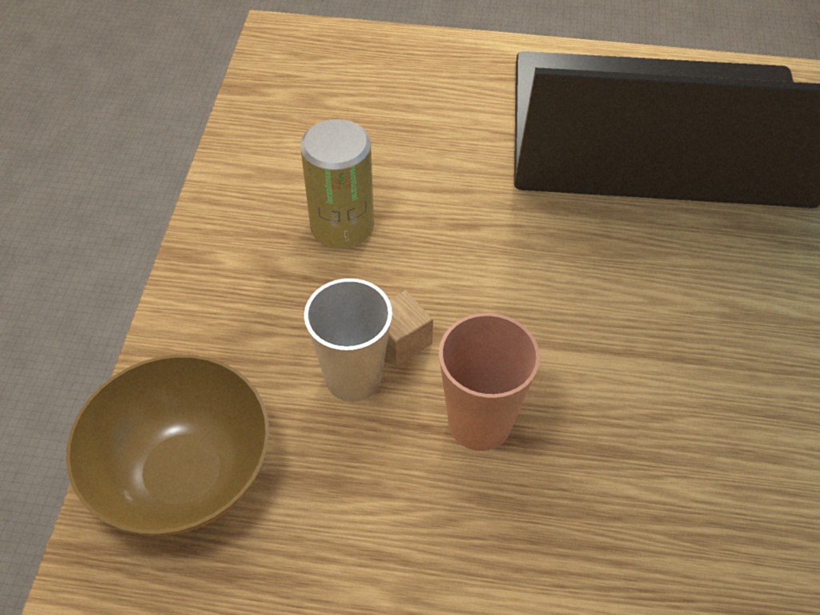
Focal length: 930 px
Measured from the camera, the farther of the cup @ (486, 368) and point (657, 69) is point (657, 69).
Measured point to point, the laptop @ (666, 130) and the cup @ (486, 368) are 28.4 cm apart.
The range from the camera to point (162, 513) is 76.9 cm.
The distance from the camera to the cube @ (407, 328) is 83.6 cm.
From the lens, the bowl @ (167, 444) is about 80.9 cm away.
